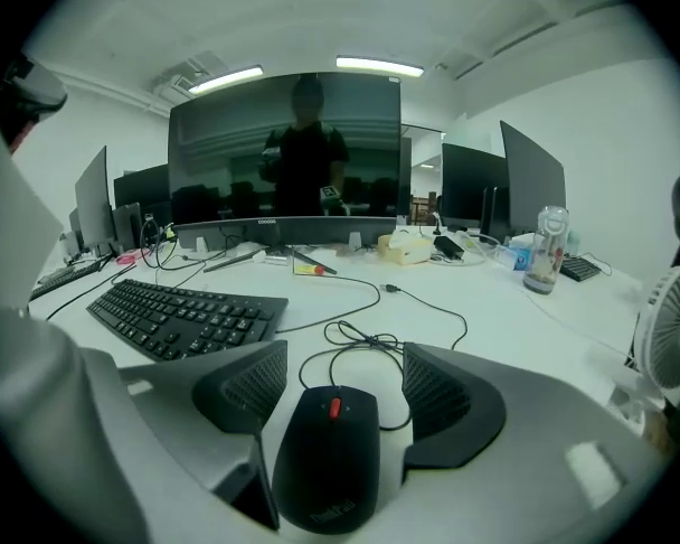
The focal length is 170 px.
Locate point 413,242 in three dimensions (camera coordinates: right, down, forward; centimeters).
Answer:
(18.0, -7.2, 38.8)

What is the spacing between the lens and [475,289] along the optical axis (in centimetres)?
28.2

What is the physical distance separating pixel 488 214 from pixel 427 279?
51.7 cm

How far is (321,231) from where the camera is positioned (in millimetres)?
510

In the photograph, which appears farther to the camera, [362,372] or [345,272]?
[345,272]

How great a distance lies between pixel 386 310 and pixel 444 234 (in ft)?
1.99

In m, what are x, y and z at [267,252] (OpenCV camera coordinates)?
(-0.192, -0.051, 0.428)

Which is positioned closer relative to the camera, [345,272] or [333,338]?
[333,338]

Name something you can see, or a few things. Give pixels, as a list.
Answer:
- desk (520, 316)

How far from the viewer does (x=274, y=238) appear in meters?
0.50

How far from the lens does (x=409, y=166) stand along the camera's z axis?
637 mm

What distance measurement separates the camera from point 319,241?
0.53 meters

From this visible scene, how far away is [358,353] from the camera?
165 millimetres

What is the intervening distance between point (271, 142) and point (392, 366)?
44.8 centimetres

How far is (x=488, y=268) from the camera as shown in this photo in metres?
0.37

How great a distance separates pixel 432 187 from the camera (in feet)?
9.18

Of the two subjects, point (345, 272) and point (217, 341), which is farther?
point (345, 272)

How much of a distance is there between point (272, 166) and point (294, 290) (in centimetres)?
27.5
